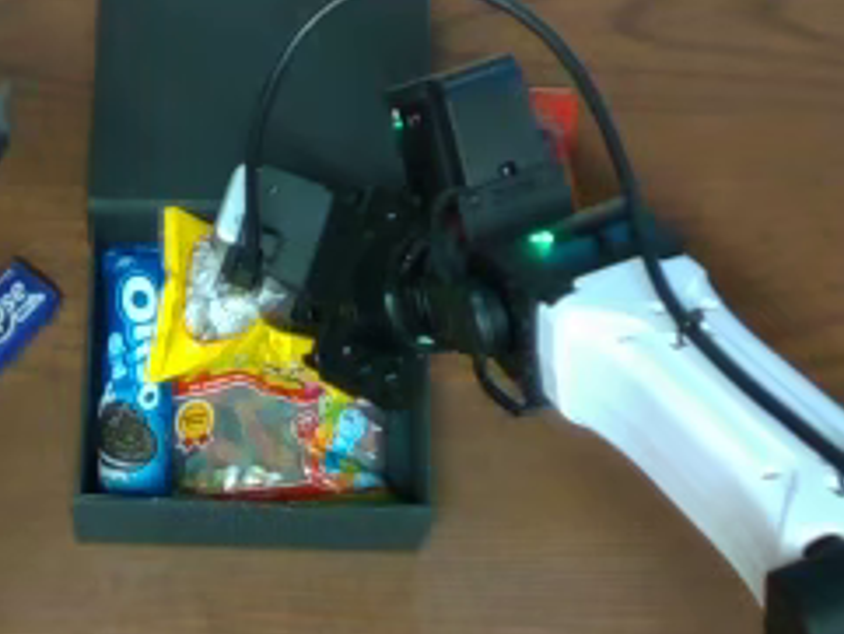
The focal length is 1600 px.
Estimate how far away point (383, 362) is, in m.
0.80
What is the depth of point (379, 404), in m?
0.81
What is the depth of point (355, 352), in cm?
79.4
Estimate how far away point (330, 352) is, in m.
0.79
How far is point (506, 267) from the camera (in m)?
0.64
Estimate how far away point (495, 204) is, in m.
0.69
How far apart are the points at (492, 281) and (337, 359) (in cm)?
14.7
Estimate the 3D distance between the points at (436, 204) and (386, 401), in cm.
12.3
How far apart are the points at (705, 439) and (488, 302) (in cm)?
13.1
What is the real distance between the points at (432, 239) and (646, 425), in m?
0.20
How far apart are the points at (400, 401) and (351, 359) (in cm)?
3.7
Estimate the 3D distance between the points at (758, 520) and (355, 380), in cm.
30.3
